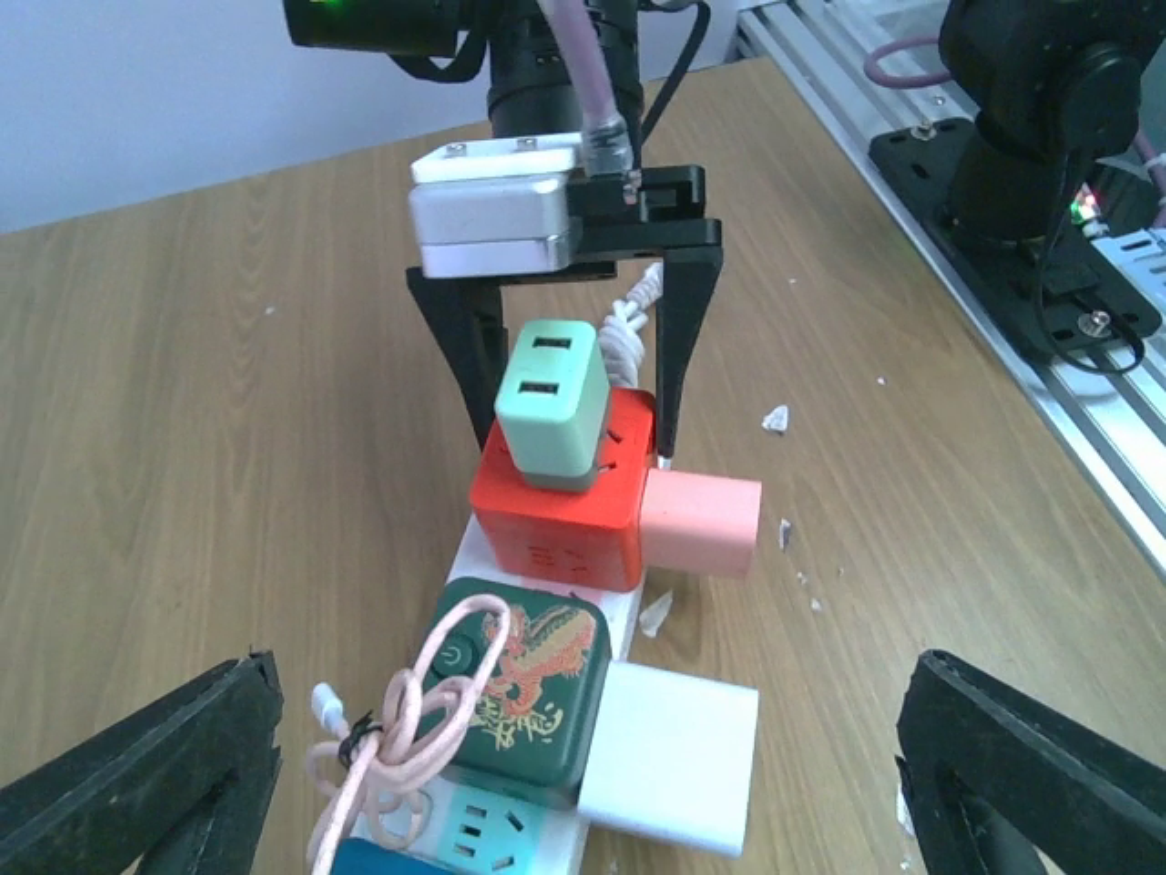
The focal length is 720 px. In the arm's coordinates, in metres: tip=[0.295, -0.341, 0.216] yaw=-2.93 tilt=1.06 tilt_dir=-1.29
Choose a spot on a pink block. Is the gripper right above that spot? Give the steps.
Pink block: pixel (698, 520)
Going straight down, the gripper lands at: (647, 832)
Offset right in the image ~ 0.024 m
Offset up in the image ~ 0.097 m
Image right, in the arm's axes = (cos(yaw), sin(yaw)) = (cos(-2.93), sin(-2.93)) = (-0.978, -0.210)
Image up, in the arm's axes = (-sin(yaw), cos(yaw)) = (0.210, -0.978)
Move = offset right * image right + offset up * image up = 0.024 * (-0.978, -0.210) + 0.097 * (0.210, -0.978) = (-0.003, -0.100) m
Goal = tip + move = (0.295, -0.341) + (-0.003, -0.100) = (0.292, -0.441) m
Length of the move = sqrt((-0.003)**2 + (-0.100)**2) = 0.100 m
Lined up (within 0.02 m)? 0.100 >= 0.02, so no
